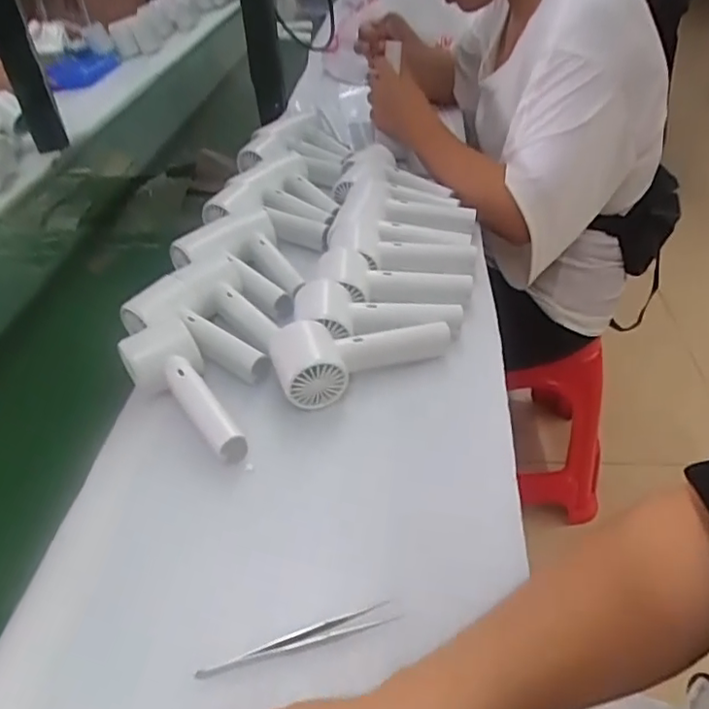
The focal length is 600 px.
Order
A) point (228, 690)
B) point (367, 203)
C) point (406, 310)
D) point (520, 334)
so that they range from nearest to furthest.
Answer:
point (228, 690), point (406, 310), point (367, 203), point (520, 334)

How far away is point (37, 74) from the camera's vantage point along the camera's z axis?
884 mm

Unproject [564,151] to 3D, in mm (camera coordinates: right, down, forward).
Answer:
(255, -246, 731)

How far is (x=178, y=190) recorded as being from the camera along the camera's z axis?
32.59 inches

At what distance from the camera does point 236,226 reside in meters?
0.656

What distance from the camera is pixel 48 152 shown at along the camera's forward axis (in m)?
0.960

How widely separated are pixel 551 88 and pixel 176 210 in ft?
1.630

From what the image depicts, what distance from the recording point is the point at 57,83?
1225mm

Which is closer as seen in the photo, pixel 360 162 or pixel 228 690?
pixel 228 690

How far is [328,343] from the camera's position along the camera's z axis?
0.508 m

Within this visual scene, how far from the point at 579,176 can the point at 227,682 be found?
69.1cm

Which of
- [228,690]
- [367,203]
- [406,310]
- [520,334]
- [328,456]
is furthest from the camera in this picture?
[520,334]

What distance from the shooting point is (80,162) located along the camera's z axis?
3.176 ft

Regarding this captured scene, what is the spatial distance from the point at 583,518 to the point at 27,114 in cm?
122.5

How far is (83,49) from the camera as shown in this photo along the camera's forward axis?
1285 millimetres

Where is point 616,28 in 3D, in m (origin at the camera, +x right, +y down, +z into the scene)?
(0.294, -0.366, 0.677)

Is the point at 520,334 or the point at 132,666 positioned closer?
the point at 132,666

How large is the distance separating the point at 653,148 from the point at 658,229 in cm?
12.9

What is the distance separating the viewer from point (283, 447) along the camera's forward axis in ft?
1.593

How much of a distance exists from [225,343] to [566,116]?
1.565 feet

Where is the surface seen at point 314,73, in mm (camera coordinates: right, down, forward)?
(-70, -489, 1048)

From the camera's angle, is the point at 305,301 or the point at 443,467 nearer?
the point at 443,467

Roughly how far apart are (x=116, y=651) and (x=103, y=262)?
0.487 metres
